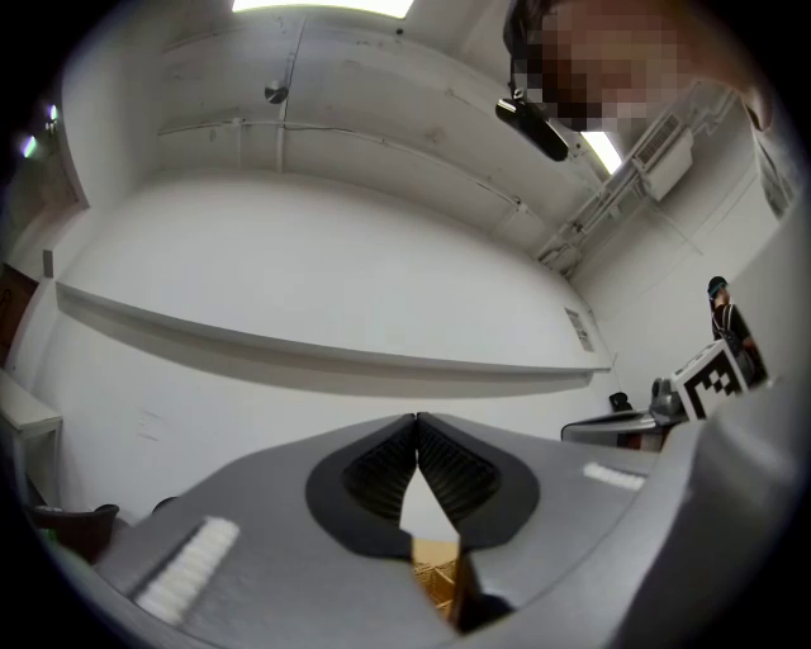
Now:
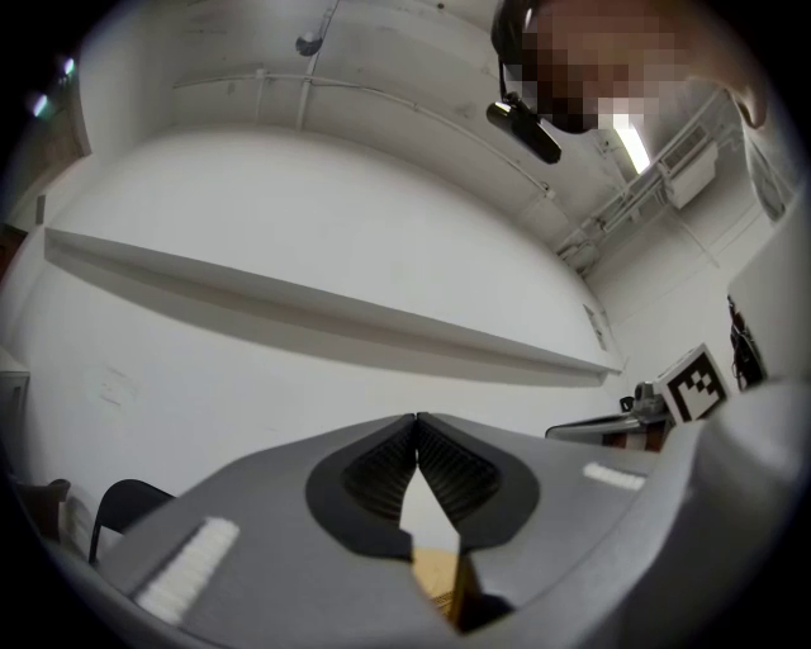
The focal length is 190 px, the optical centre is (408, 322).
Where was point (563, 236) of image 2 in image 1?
[542, 242]
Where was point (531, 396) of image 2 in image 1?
[510, 406]
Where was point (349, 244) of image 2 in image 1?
[332, 301]
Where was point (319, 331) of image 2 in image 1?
[317, 374]
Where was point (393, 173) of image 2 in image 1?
[369, 214]
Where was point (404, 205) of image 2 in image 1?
[379, 250]
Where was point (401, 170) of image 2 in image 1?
[376, 208]
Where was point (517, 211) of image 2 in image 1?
[494, 225]
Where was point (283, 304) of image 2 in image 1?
[286, 356]
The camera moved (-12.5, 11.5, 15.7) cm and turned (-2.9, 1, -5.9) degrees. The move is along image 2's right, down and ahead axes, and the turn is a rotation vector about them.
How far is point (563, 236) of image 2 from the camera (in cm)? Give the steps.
In image 1: (542, 242)
Lens distortion: too large to triangulate
Estimated depth: about 185.7 cm
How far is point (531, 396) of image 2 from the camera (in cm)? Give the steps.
In image 1: (510, 406)
Lens distortion: too large to triangulate
Estimated depth: about 90.2 cm
